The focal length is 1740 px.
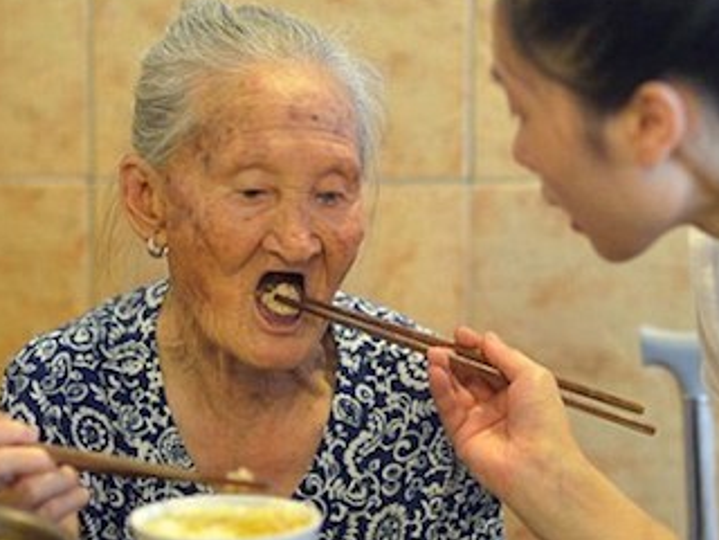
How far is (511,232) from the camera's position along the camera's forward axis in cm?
269

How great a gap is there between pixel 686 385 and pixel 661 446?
31 centimetres

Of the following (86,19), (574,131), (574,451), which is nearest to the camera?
(574,131)

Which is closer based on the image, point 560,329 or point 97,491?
point 97,491

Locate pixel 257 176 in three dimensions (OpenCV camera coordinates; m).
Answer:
(-0.12, -0.11, 2.02)

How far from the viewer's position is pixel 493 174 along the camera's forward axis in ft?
8.76

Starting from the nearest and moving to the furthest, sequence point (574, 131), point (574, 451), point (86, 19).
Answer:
point (574, 131) < point (574, 451) < point (86, 19)

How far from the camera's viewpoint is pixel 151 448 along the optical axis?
81.6 inches

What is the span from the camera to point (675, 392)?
271 cm

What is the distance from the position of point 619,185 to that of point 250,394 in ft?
2.37

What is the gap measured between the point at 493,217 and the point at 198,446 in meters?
0.77

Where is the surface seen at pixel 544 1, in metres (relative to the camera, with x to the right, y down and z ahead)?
(0.16, -0.23, 1.48)

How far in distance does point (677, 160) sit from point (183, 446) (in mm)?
809

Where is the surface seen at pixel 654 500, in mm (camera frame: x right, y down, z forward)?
(469, 366, 2748)

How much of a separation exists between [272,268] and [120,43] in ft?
2.55

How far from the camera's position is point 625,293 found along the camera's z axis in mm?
2694

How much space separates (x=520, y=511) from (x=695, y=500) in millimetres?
665

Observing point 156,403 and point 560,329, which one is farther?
point 560,329

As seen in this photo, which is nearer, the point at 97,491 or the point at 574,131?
the point at 574,131

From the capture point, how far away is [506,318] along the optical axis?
270 cm

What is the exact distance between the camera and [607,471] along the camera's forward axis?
275 centimetres

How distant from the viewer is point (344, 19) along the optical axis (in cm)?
264

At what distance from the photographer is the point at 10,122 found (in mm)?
2697
